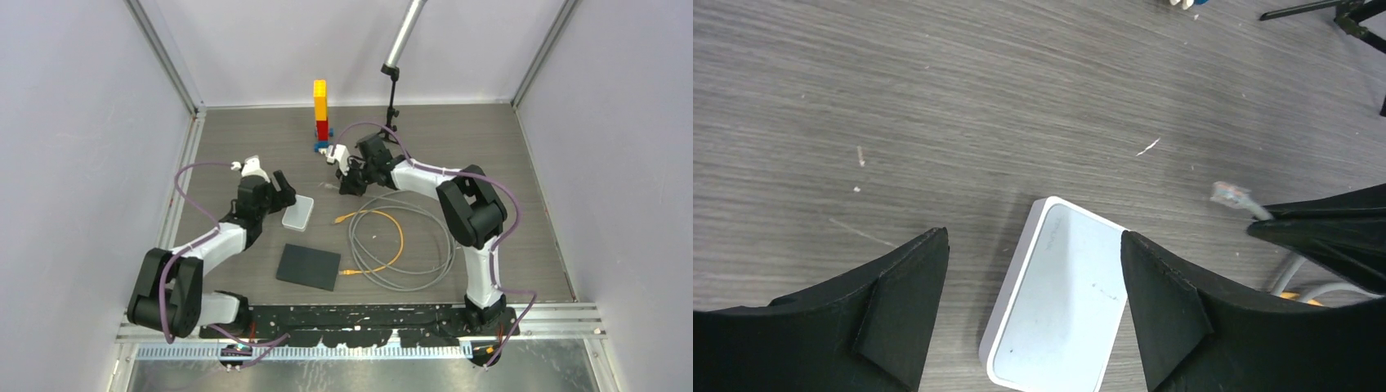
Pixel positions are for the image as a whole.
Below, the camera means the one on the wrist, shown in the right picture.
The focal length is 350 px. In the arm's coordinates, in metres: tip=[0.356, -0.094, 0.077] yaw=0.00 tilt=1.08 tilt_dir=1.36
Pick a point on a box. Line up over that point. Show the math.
Box: pixel (1061, 303)
Where the gripper would land: (995, 244)
Error right in the image ≈ 0.032 m
Error up in the image ≈ -0.032 m
Image right, in the arm's axes = (cos(yaw), sin(yaw)) = (cos(0.00), sin(0.00)) = (1.000, 0.000)
Image up, in the arm's axes = (-sin(yaw), cos(yaw)) = (0.000, 1.000)
Move = error right * image right + error up * image up = 0.032 * (1.000, 0.000) + (-0.032) * (0.000, 1.000) = (0.032, -0.032) m
New position = tip + move = (0.356, -0.094) + (0.032, -0.032) = (0.388, -0.126) m
Distance to move = sqrt(0.032^2 + (-0.032)^2) = 0.045 m
Lined up before moving (within 0.02 m)? 0.045 >= 0.02, so no
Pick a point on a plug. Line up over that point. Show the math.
Plug: pixel (1230, 196)
Where the gripper would land: (995, 244)
Error right in the image ≈ 0.131 m
Error up in the image ≈ 0.030 m
Image right, in the arm's axes = (cos(yaw), sin(yaw)) = (cos(0.00), sin(0.00)) = (1.000, 0.000)
Image up, in the arm's axes = (-sin(yaw), cos(yaw)) = (0.000, 1.000)
Move = error right * image right + error up * image up = 0.131 * (1.000, 0.000) + 0.030 * (0.000, 1.000) = (0.131, 0.030) m
New position = tip + move = (0.356, -0.094) + (0.131, 0.030) = (0.487, -0.064) m
Distance to move = sqrt(0.131^2 + 0.030^2) = 0.134 m
Lined up before moving (within 0.02 m)? 0.134 >= 0.02, so no
